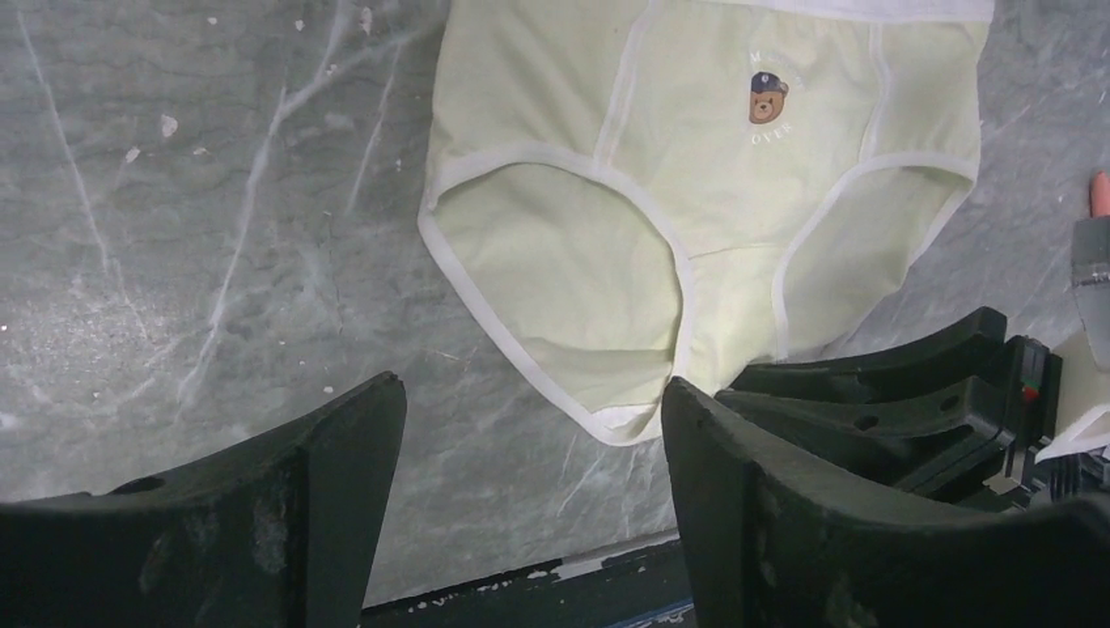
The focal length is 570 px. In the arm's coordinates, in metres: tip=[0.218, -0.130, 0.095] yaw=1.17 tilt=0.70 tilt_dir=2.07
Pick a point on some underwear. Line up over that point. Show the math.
Underwear: at (680, 157)
Where the gripper would land: (437, 291)
Offset right in the image ~ 0.110 m
Offset up in the image ~ 0.048 m
Image right, in the arm's axes = (cos(yaw), sin(yaw)) = (cos(1.17), sin(1.17)) = (0.390, 0.921)
Image up, in the arm's axes = (-sin(yaw), cos(yaw)) = (-0.921, 0.390)
Move = offset right * image right + offset up * image up = 0.110 * (0.390, 0.921) + 0.048 * (-0.921, 0.390) = (-0.001, 0.120) m
Goal = tip + move = (0.218, -0.130) + (-0.001, 0.120) = (0.217, -0.010) m
Distance to move = sqrt((-0.001)**2 + 0.120**2) = 0.120 m
Lined up to begin with (within 0.02 m)? 0.120 >= 0.02, so no
